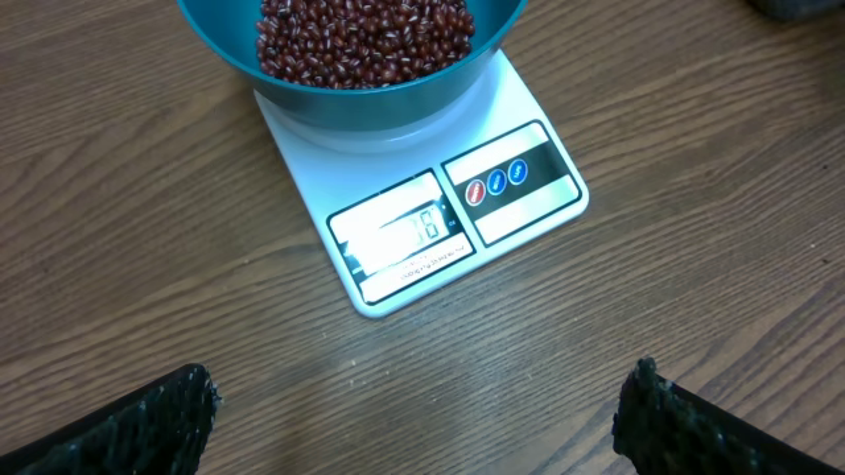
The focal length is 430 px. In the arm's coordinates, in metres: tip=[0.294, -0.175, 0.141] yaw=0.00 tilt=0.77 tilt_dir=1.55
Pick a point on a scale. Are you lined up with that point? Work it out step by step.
Scale: pixel (436, 191)
Going straight down, the gripper lands at: (416, 384)
Error right in the picture ≈ 0.010 m
Error up in the picture ≈ 0.105 m
Picture right, in the arm's axes = (cos(yaw), sin(yaw)) = (cos(0.00), sin(0.00)) = (1.000, 0.000)
Picture up, in the arm's axes = (-sin(yaw), cos(yaw)) = (0.000, 1.000)
Move = error right × picture right + error up × picture up = 0.010 × (1.000, 0.000) + 0.105 × (0.000, 1.000) = (0.010, 0.105) m
New position = tip + move = (0.294, -0.175) + (0.010, 0.105) = (0.304, -0.070) m
Distance to move = √(0.010² + 0.105²) = 0.105 m
Lined up (within 0.02 m)? 0.105 ≥ 0.02, so no
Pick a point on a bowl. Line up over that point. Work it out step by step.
Bowl: pixel (357, 110)
Going straight down, the gripper lands at: (416, 384)
Error right in the picture ≈ -0.028 m
Error up in the picture ≈ 0.114 m
Picture right, in the arm's axes = (cos(yaw), sin(yaw)) = (cos(0.00), sin(0.00)) = (1.000, 0.000)
Picture up, in the arm's axes = (-sin(yaw), cos(yaw)) = (0.000, 1.000)
Move = error right × picture right + error up × picture up = -0.028 × (1.000, 0.000) + 0.114 × (0.000, 1.000) = (-0.028, 0.114) m
New position = tip + move = (0.294, -0.175) + (-0.028, 0.114) = (0.266, -0.061) m
Distance to move = √((-0.028)² + 0.114²) = 0.117 m
Lined up to begin with (within 0.02 m)? 0.117 ≥ 0.02, so no
